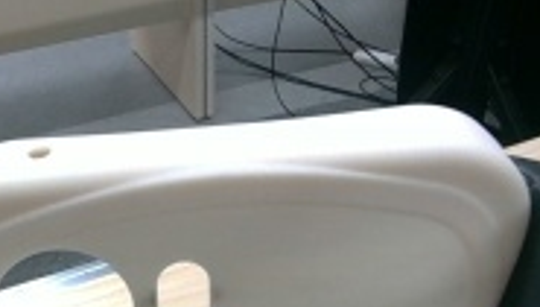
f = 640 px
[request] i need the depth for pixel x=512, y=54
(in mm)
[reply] 1500
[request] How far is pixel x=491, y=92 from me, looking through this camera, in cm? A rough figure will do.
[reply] 154
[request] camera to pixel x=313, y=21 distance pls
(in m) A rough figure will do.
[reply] 2.42
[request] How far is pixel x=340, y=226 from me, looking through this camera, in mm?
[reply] 84
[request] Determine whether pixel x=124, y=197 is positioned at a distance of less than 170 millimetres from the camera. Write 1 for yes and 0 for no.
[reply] 1
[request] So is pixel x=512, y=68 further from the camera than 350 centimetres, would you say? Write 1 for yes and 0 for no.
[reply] 0
